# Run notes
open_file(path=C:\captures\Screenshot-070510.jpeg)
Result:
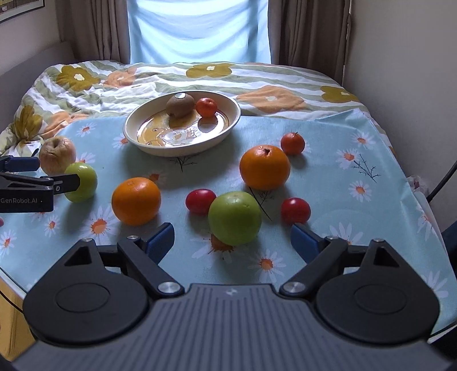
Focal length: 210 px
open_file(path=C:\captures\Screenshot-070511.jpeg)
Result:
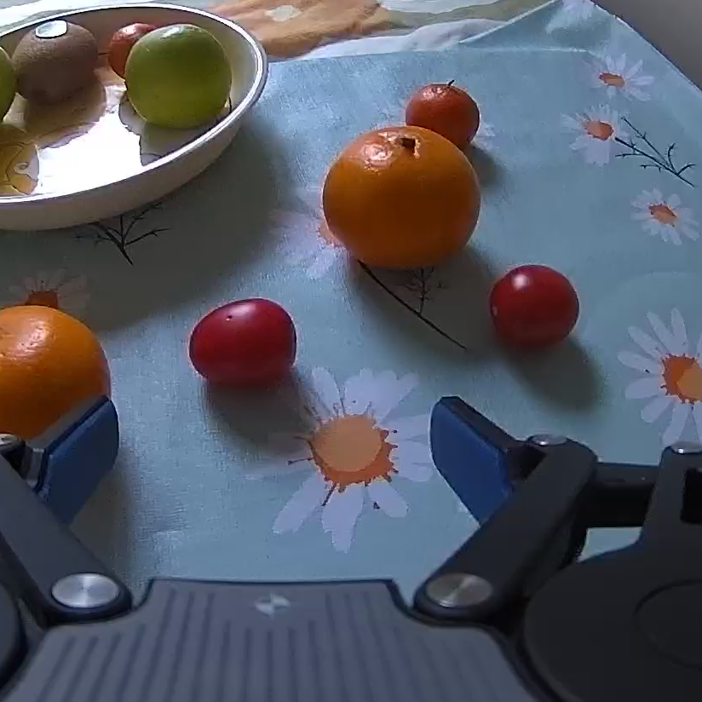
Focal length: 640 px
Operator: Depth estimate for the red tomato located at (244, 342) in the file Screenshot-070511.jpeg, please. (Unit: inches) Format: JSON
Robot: {"answer_in": 8.0}
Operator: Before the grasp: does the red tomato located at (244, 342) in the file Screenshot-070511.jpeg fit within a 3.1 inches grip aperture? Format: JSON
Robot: {"answer": true}
